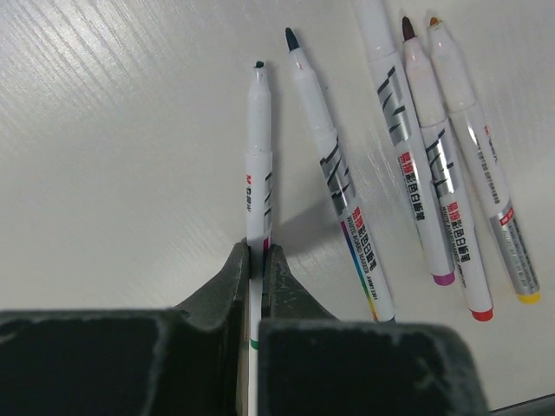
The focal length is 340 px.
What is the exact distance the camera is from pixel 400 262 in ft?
0.490

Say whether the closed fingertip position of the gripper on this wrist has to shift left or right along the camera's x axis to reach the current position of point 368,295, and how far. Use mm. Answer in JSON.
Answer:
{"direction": "right", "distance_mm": 40}

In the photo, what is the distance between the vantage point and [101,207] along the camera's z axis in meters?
0.139

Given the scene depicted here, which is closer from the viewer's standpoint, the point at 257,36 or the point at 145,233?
the point at 257,36

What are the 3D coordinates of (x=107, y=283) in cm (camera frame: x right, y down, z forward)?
(-7.9, 3.4, 15.7)

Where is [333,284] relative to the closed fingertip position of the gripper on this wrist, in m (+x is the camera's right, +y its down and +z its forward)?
(0.025, 0.015, 0.006)

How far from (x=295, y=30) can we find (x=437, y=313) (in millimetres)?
141

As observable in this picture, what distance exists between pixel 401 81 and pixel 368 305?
10.0 centimetres

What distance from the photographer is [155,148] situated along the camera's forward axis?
128 mm

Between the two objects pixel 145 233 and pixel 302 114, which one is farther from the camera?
pixel 145 233

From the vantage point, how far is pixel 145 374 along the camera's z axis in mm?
31

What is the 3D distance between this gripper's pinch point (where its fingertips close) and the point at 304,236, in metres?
0.014

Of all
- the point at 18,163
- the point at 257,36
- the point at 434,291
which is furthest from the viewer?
the point at 434,291

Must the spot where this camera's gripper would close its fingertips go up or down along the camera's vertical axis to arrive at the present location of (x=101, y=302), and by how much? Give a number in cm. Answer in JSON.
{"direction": "down", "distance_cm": 2.5}

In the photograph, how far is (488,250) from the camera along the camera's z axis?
0.479ft

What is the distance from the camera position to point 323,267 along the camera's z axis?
151 millimetres

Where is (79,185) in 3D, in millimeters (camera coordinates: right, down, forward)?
(-79, -10, 135)

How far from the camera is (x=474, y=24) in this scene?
0.354 ft

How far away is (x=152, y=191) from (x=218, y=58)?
5.7cm

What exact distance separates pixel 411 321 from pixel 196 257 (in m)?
0.108

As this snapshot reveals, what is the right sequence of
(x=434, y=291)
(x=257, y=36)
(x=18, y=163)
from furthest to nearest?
(x=434, y=291), (x=18, y=163), (x=257, y=36)

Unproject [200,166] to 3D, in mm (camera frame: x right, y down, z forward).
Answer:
(-29, -17, 131)

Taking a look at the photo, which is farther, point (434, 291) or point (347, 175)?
point (434, 291)

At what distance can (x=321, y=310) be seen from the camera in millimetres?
78

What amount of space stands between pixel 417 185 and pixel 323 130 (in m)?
0.041

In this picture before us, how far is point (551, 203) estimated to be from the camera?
0.137m

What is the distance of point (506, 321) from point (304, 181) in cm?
12.7
